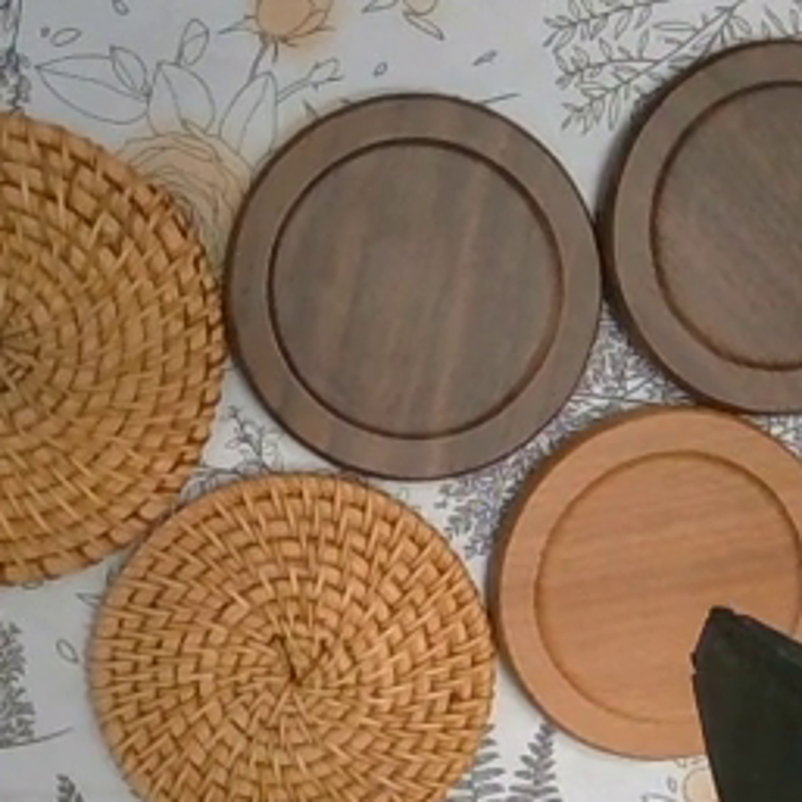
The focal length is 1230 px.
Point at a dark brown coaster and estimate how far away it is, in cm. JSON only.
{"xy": [416, 260], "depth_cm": 28.7}
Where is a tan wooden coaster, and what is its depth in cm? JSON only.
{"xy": [672, 513], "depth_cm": 30.3}
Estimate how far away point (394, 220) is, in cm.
28.5
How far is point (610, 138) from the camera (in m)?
0.294
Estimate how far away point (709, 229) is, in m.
0.294
